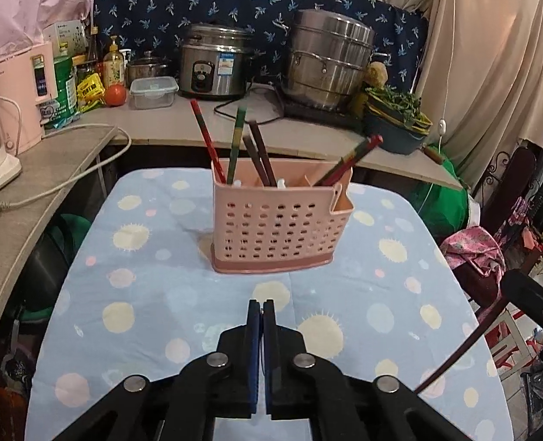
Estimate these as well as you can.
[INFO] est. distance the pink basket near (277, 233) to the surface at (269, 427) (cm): 23.1
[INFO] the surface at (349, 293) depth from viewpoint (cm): 36.9
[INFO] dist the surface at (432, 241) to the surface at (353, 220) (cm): 19.9
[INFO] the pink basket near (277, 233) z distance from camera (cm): 33.7
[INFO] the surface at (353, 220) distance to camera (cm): 50.7
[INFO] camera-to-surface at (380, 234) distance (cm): 48.9
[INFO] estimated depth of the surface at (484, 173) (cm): 107.4
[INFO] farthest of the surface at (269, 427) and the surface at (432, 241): surface at (432, 241)
